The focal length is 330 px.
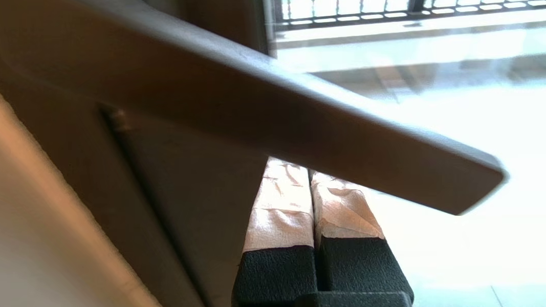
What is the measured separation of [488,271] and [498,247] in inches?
3.93

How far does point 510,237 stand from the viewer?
1.09 metres

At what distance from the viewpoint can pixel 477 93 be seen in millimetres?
1568

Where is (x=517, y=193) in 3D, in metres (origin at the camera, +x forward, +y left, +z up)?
(1.203, -0.892, -0.147)

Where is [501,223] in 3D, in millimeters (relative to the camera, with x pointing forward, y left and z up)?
(1125, -780, -238)

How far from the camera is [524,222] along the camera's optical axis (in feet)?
3.68

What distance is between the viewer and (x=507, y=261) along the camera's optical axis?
1031 mm

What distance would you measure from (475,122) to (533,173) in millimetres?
318

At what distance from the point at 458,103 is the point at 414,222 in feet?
2.37

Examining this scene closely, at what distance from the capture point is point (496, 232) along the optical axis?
1.10m

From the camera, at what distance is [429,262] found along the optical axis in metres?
1.05

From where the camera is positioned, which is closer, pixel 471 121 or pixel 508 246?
pixel 508 246

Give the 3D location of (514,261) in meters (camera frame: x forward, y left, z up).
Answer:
(1.032, -0.754, -0.337)

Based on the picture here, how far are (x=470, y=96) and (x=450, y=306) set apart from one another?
40.43 inches

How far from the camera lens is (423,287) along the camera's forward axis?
1.00m

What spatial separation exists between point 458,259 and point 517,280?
164 mm

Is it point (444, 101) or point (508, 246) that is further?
point (444, 101)

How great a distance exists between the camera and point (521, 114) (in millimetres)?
1482

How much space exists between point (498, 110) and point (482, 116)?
0.286 feet

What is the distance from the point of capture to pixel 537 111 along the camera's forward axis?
1.49 meters
